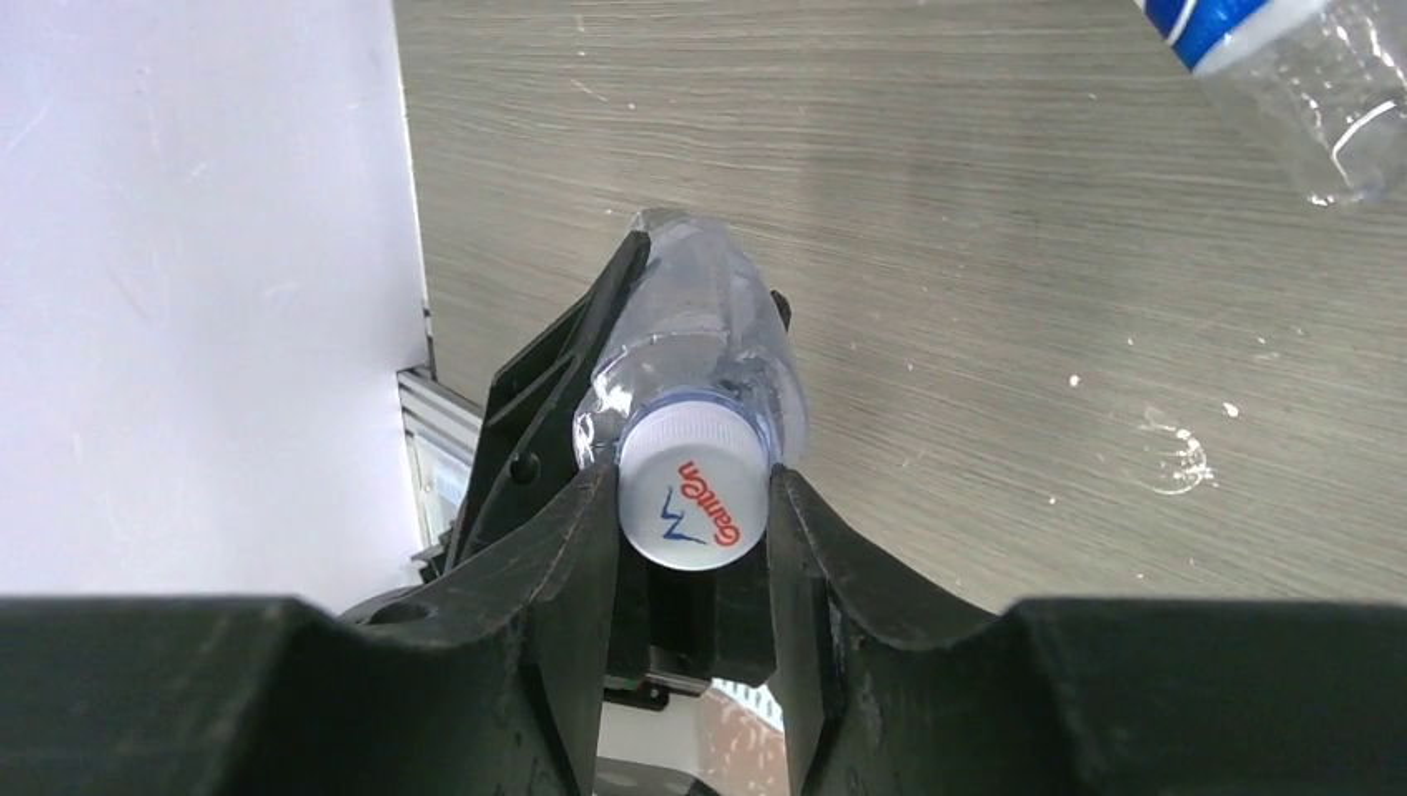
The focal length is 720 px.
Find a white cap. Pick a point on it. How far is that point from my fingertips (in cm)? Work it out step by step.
Where the fingertips would meet: at (692, 481), depth ≈ 14.9 cm
White cap: at (691, 448), depth ≈ 13.8 cm
Forward = object depth − fingertip depth = 13.8 − 14.9 = -1.1 cm
Right of the fingertips ≈ 0.0 cm
Down from the fingertips ≈ -0.8 cm
Distance = √(forward² + right² + down²) = √((-1.1)² + 0.0² + (-0.8)²) = 1.4 cm
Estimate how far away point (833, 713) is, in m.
0.073
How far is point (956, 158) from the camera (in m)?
0.329
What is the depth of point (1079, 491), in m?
0.338
